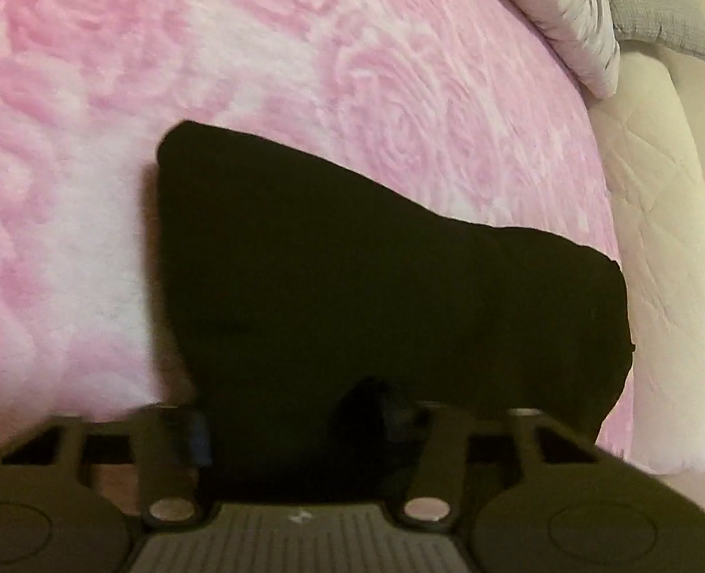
Estimate depth: the spot at column 324, row 39.
a) 63.7 centimetres
b) 35.0 centimetres
c) 19.2 centimetres
-> c)
Estimate how far from the lens the spot at column 618, row 487 is.
a) 6.0 centimetres
b) 2.9 centimetres
c) 4.2 centimetres
-> a)
What's the depth of the spot at column 617, row 547 in this frame?
a) 4.8 centimetres
b) 9.8 centimetres
-> a)
